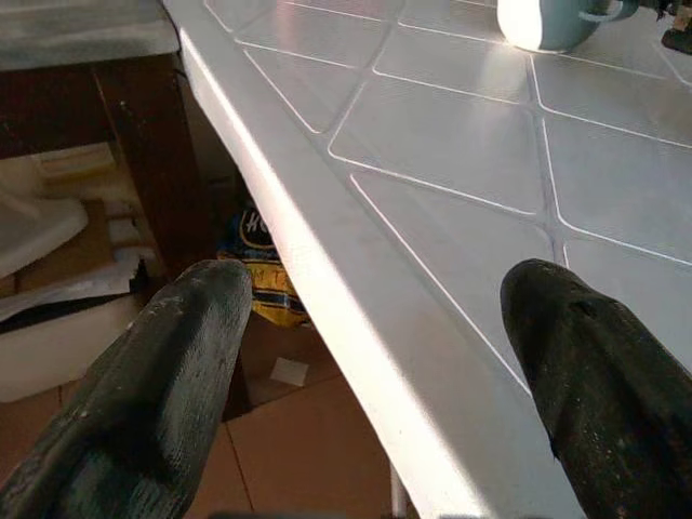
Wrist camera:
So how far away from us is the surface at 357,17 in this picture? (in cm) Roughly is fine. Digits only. 35
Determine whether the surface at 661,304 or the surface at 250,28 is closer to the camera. surface at 661,304
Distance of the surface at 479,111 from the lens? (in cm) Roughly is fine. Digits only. 25
